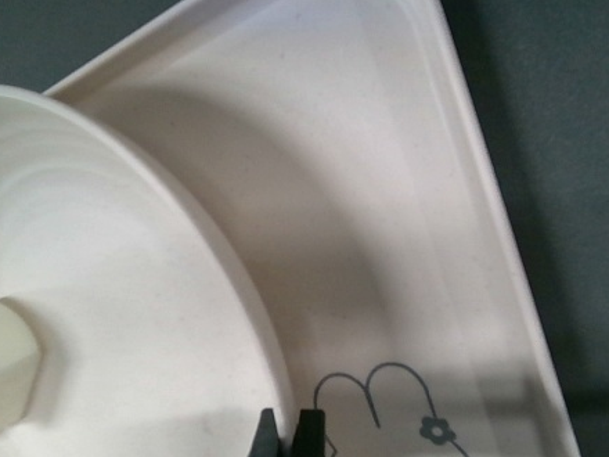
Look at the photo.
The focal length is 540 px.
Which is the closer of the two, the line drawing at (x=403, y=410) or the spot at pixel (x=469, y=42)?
spot at pixel (x=469, y=42)
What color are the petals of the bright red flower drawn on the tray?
The flower drawn on the tray is dark gray, not bright red.
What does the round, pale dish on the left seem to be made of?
It seems to be made of smooth, hard plastic.
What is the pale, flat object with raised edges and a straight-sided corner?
It is a tray.
